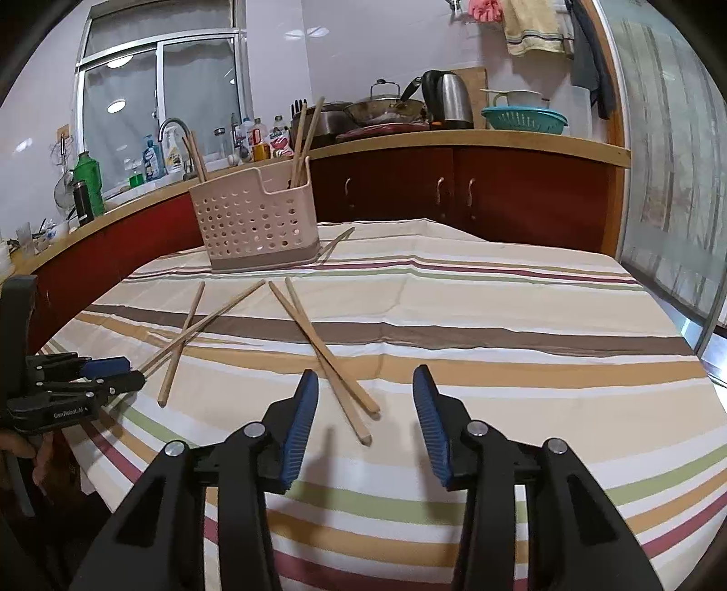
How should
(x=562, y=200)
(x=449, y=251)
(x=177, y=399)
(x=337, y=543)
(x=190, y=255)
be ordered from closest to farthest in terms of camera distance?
(x=337, y=543)
(x=177, y=399)
(x=449, y=251)
(x=562, y=200)
(x=190, y=255)

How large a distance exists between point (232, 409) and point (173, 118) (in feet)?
4.541

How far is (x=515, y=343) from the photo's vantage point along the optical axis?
18.6 centimetres

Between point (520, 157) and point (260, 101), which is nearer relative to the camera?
point (520, 157)

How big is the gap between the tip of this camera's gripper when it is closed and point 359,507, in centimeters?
6.2

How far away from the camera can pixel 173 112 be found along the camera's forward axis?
1030 millimetres

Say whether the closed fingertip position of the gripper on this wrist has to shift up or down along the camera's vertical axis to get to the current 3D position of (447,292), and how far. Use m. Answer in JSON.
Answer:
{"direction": "up", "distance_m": 0.051}

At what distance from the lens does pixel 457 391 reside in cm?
15.9

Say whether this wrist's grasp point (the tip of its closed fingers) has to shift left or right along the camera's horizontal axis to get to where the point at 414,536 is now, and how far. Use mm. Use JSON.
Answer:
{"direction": "right", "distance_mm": 21}

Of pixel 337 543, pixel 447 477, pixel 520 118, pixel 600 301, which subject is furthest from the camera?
pixel 520 118

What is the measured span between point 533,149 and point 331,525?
638 millimetres

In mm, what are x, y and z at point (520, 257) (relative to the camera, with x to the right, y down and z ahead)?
(204, -65, 321)

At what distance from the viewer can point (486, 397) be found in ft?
0.498

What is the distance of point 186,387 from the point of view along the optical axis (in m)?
0.184

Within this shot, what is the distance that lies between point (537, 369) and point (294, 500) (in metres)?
0.170

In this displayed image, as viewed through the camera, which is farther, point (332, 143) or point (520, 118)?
point (332, 143)

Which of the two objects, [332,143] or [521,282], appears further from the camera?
[332,143]

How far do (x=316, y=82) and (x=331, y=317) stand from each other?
74.76 inches

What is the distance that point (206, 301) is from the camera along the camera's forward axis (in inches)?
12.37

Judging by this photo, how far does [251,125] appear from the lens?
3.891 feet

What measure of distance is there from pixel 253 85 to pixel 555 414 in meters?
1.913

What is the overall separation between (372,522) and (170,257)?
718mm

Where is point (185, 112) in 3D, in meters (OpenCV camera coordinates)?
(-1.061, -1.158, 1.084)

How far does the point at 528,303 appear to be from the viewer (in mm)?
232

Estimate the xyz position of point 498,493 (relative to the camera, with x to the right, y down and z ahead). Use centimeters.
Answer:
(3.3, 4.6, 5.1)

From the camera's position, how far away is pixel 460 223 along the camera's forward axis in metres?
0.646

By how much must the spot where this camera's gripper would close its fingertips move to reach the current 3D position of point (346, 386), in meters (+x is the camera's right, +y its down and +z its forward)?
(-0.013, 0.014, 0.045)
